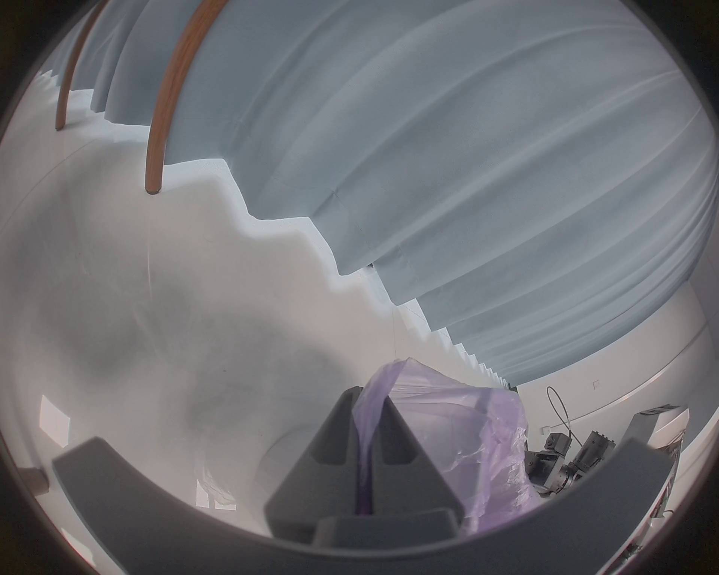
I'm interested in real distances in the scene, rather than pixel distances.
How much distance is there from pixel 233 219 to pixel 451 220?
42.6cm

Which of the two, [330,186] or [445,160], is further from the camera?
[330,186]

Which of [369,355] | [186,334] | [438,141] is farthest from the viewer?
[369,355]

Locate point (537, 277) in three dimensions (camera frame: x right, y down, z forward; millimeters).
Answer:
(473, -30, 406)

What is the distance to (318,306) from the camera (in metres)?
0.358

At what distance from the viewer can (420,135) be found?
0.833ft

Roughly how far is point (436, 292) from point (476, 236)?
25.1cm

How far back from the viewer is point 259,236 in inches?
12.61

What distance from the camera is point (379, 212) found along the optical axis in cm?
32.2

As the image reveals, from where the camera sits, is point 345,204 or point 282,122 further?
point 345,204

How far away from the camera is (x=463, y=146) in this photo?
22.7 cm

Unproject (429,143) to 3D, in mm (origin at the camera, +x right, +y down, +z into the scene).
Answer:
(108, -230, 251)

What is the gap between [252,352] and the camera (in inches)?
9.21

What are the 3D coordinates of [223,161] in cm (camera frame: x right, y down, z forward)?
(-26.5, -24.5, 28.0)

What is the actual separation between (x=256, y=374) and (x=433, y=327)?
0.527 meters

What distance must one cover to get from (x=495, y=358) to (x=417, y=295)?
866 mm

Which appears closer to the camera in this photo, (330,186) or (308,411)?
(308,411)

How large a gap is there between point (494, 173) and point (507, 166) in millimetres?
23

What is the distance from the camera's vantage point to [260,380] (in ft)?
0.734

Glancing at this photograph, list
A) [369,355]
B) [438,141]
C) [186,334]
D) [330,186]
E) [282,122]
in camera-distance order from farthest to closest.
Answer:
1. [369,355]
2. [330,186]
3. [438,141]
4. [282,122]
5. [186,334]

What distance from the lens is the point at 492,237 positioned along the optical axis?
33.9 centimetres

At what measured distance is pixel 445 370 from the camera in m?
0.640

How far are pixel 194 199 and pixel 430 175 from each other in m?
0.387
